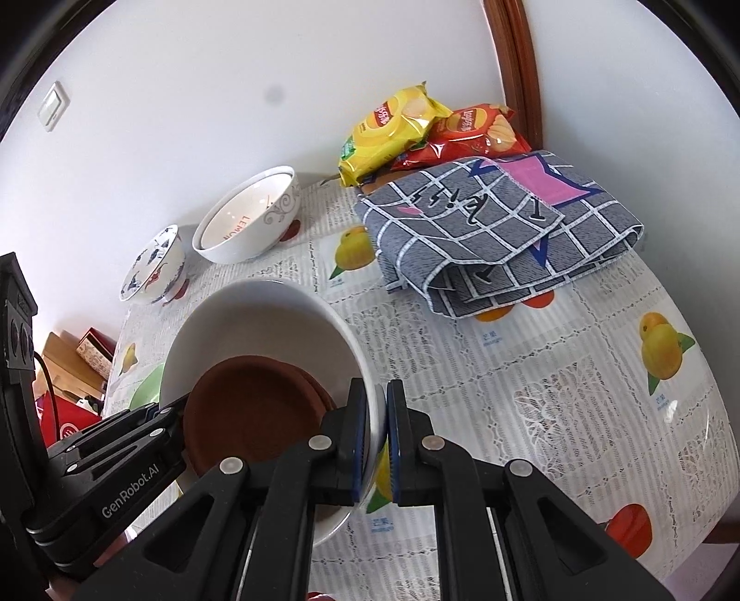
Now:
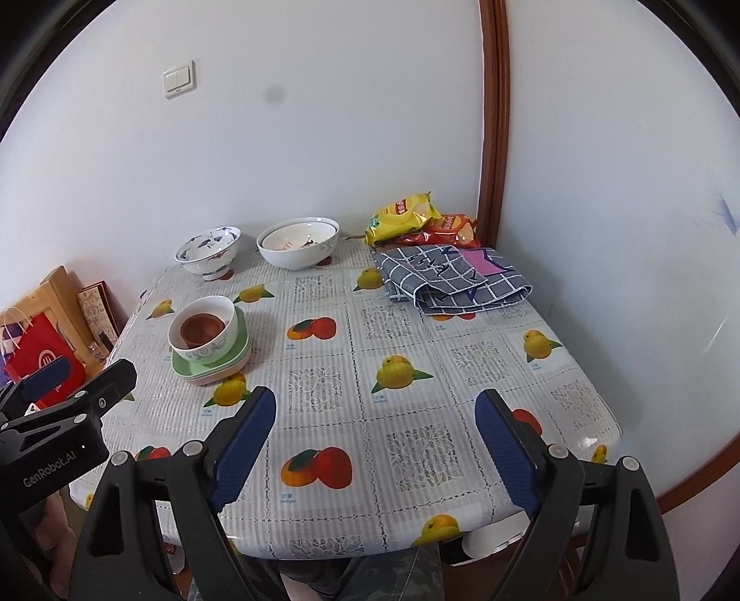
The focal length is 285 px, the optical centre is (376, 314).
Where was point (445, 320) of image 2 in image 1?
[499, 318]
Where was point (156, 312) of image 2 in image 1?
[125, 364]
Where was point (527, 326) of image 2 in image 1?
[641, 305]
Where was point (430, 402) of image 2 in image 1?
hidden
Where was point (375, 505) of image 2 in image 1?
out of view
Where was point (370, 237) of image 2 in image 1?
[347, 174]
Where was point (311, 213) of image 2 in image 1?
[261, 168]
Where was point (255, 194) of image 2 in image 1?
[184, 174]
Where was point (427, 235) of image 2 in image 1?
[437, 146]
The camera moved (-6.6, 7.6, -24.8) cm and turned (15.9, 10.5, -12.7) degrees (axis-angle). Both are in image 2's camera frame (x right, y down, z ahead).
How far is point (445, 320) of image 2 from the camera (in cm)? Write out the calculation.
In image 1: (499, 318)
Lens distortion: too large to triangulate
Depth ≈ 48.0 cm
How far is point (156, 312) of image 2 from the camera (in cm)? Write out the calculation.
In image 1: (125, 364)
Lens distortion: too large to triangulate
Depth ≈ 51.8 cm
